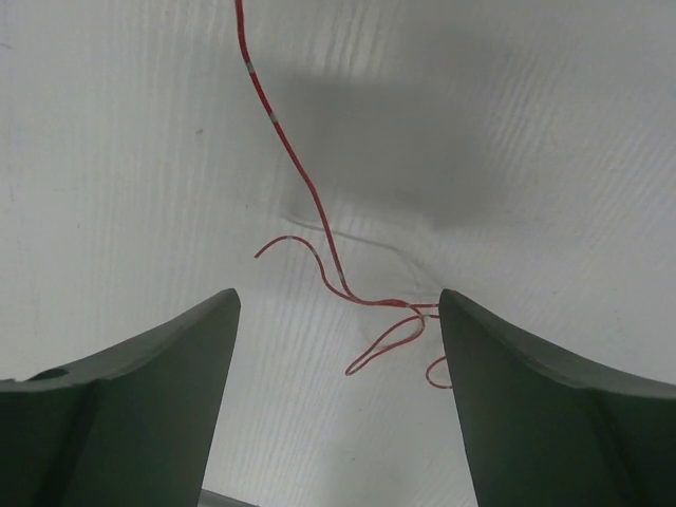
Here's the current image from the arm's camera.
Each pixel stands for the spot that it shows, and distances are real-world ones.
line length the spot at (x=404, y=16) to the spot at (x=394, y=60) ... 1.4 cm
line length the spot at (x=493, y=462) to the spot at (x=143, y=463) ... 7.9 cm
line length the spot at (x=492, y=249) to the spot at (x=581, y=120) ... 5.7 cm
farther of the spot at (x=492, y=249) and the spot at (x=493, y=462) ... The spot at (x=492, y=249)
the spot at (x=394, y=60) depth from viewpoint ... 14.4 cm
the spot at (x=143, y=463) camera range ... 8.1 cm
camera-to-spot at (x=142, y=448) distance ... 8.1 cm
the spot at (x=404, y=16) camera distance ... 13.7 cm
